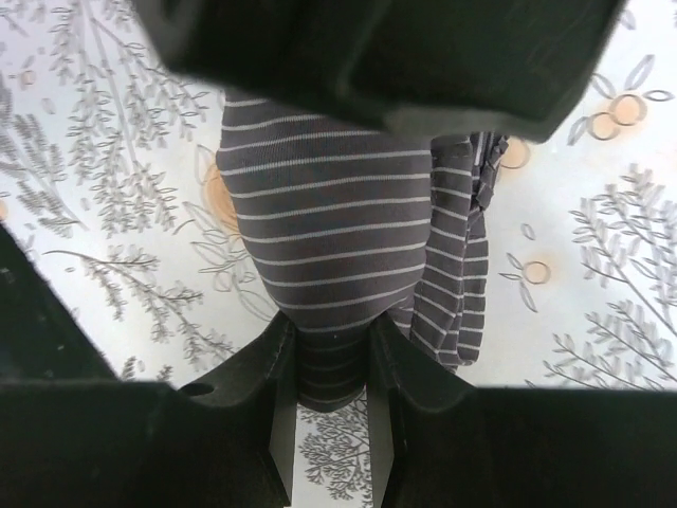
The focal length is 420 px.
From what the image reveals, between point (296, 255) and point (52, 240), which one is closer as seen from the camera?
point (296, 255)

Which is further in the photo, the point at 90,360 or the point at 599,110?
the point at 90,360

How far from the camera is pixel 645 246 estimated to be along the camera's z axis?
0.14m

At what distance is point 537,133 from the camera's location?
0.258ft

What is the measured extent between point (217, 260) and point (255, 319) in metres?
0.03

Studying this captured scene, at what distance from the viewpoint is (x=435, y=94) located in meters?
0.06

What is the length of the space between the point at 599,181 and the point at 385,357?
9.8 cm

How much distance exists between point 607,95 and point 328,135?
9.7cm

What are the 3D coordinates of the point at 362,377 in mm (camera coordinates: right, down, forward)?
(7, 36, 126)

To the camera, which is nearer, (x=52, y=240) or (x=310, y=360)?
(x=310, y=360)

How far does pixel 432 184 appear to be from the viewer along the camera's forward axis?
0.12m

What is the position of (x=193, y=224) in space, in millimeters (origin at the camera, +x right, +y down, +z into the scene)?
(-62, -14, 177)

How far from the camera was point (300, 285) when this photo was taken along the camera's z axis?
0.11 m

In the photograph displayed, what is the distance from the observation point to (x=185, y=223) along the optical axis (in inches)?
7.02

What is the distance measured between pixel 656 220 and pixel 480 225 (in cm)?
5.5

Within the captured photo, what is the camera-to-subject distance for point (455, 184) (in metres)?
0.12

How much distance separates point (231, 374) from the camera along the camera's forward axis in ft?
0.27

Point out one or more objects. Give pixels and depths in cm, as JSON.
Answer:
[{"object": "grey-and-white striped cloth underwear", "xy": [328, 212], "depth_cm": 10.5}]
